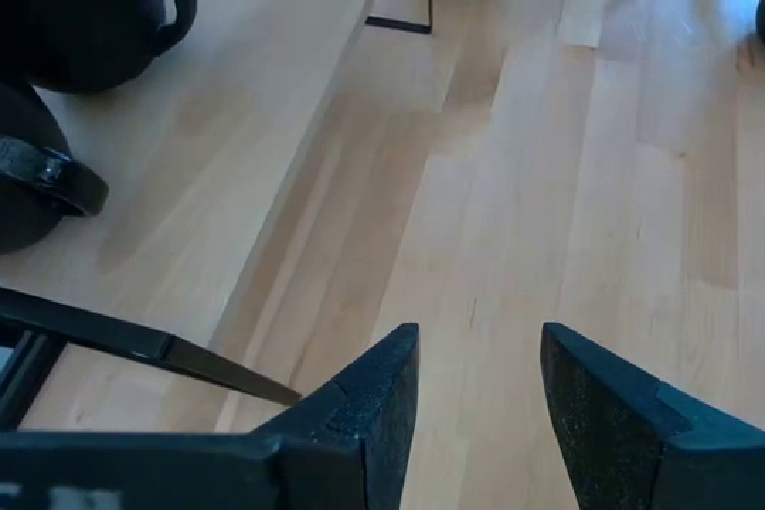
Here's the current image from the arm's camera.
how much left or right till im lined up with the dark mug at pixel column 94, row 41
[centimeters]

left 19.2

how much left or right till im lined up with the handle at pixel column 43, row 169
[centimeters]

left 17.9

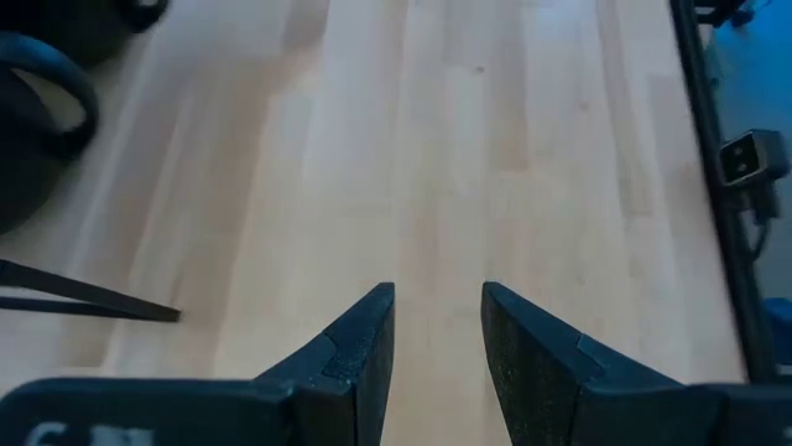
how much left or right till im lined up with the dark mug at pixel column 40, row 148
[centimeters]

left 19.8

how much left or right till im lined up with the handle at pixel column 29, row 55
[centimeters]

left 17.1

